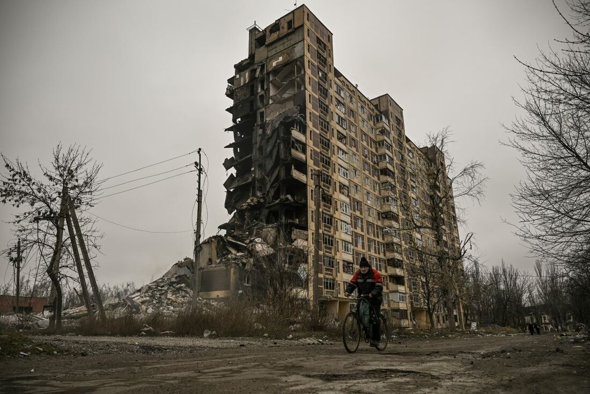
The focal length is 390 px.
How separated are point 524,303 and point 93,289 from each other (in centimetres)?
8314

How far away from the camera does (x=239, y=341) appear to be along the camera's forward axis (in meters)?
13.7

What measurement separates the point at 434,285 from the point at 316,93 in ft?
102

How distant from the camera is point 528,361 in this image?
6.36 m

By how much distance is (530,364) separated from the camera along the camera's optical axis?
237 inches

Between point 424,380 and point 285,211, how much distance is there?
44.9 m

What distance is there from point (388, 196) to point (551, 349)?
192 feet

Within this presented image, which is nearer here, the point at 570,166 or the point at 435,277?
the point at 570,166

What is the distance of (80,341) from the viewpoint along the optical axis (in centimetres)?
1241

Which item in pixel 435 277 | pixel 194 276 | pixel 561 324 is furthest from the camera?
pixel 561 324

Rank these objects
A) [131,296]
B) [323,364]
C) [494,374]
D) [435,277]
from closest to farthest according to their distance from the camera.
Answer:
[494,374] < [323,364] < [435,277] < [131,296]

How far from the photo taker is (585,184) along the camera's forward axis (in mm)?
11234

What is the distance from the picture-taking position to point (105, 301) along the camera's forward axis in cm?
3766

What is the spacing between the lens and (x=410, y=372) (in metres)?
5.47

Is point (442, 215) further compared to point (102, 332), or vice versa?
point (442, 215)

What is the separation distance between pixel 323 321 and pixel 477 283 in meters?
27.6

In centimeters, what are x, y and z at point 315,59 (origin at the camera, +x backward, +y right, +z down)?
(-5522, 287, -1953)

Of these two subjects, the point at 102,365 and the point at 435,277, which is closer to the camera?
the point at 102,365

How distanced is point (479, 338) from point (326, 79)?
146ft

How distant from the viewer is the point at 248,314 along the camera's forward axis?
1655 centimetres

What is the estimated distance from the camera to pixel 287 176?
49.2 meters

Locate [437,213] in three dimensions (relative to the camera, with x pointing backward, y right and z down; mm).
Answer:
(-27672, 10171, 1168)

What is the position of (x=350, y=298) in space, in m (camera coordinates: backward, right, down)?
(-47.97, 6.87, 12.52)
